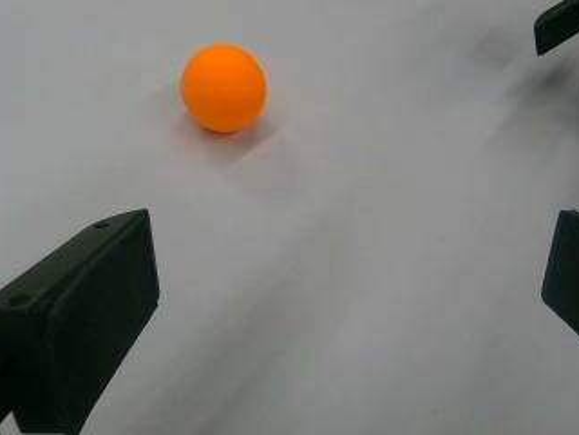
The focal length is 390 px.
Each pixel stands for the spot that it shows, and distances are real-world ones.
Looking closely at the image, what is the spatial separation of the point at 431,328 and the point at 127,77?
197mm

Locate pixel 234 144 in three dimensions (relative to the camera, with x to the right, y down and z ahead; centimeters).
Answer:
(-2.8, -3.7, 20.0)

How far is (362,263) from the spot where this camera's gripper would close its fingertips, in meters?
0.069

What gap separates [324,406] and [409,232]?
0.295 feet

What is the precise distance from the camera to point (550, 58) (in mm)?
290

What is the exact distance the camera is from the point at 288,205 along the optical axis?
0.186m

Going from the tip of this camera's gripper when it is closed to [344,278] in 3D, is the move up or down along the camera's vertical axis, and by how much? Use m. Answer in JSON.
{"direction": "down", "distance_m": 0.020}

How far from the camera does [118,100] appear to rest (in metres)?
0.202

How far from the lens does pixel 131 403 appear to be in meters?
0.136

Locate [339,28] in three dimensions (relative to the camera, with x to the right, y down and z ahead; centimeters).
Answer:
(3.4, -13.0, 26.6)

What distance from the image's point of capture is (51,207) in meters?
0.168

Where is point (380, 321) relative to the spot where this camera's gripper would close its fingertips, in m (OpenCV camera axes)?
(0.023, 0.038, 0.052)

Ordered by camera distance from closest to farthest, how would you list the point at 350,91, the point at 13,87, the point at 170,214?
the point at 170,214 < the point at 13,87 < the point at 350,91

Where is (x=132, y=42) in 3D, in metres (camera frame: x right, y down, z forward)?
(-0.089, -0.099, 0.225)

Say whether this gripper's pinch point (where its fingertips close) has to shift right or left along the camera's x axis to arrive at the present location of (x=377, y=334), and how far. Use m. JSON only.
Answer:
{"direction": "right", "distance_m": 0.021}

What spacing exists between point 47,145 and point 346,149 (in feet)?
0.473

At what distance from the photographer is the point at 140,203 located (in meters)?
0.175

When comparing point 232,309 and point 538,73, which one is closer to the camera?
point 232,309

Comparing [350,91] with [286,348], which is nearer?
[286,348]

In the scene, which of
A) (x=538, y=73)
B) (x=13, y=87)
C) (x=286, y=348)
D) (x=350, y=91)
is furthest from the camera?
(x=538, y=73)

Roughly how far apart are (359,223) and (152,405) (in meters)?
0.114

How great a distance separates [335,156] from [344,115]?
0.108ft

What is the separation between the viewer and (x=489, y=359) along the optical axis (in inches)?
6.39

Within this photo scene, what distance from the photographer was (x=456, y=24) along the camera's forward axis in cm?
29.5

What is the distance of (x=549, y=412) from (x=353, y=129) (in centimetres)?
16.0

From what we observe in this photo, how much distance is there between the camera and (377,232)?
187 millimetres
